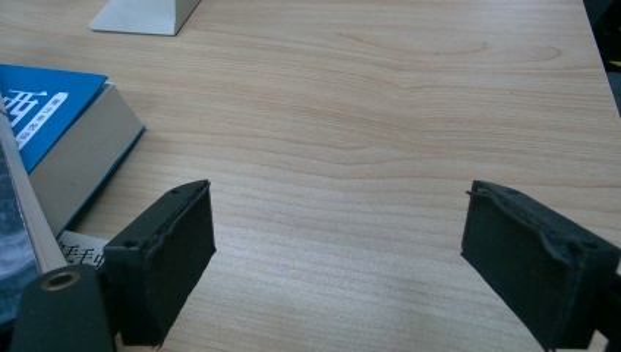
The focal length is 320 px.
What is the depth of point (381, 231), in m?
0.150
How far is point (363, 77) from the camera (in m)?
0.202
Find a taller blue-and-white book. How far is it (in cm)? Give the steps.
Position in the image: (78, 128)
Edge pixels: (21, 153), (132, 110)
Apparent size = √((132 − 21)² + (153 − 110)²) = 119 px
Real size ≈ 5.7 cm
Depth = focal length × real size / apparent size = 320 × 5.7 / 119 = 15.3 cm
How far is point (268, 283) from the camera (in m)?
0.143
